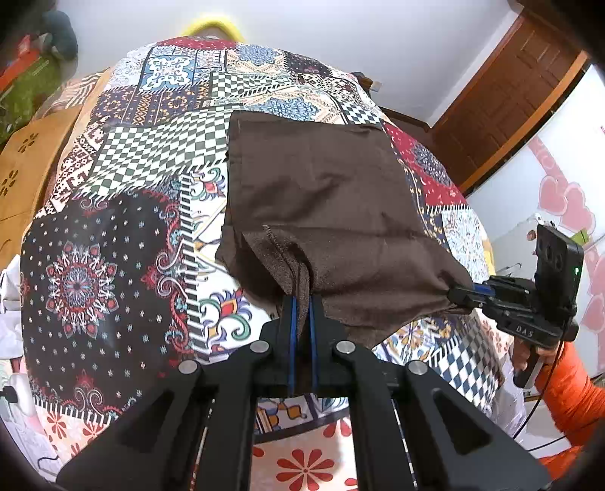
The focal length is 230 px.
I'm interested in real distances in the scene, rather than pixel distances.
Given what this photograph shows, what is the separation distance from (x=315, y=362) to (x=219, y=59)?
0.698m

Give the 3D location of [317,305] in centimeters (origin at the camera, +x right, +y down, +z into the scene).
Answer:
(0.7, 2.9, 10.8)

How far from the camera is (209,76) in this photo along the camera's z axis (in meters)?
0.391

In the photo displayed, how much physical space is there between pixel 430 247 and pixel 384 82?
1.883 metres

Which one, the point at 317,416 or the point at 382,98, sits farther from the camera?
the point at 382,98

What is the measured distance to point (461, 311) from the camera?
0.196 metres

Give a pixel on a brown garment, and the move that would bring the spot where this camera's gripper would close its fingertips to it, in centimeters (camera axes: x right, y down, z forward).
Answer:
(325, 196), offset (2.6, -8.7, 12.2)

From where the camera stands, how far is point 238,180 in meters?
0.235

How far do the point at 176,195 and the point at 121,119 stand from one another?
0.922 ft

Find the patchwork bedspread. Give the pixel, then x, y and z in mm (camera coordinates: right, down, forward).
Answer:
(114,234), at (-209, -10, 195)

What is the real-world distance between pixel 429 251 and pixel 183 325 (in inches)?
9.18

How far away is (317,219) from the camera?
0.758 ft

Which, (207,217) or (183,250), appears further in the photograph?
(207,217)

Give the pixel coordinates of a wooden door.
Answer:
(503, 98)

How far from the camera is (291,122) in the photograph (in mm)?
304

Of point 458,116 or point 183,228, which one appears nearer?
point 183,228

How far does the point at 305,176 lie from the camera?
260 millimetres

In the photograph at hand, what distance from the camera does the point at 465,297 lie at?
0.188 metres

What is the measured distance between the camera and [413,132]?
1.854 metres

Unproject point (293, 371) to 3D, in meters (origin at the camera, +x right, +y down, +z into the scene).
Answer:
(-0.003, 0.044, 0.071)
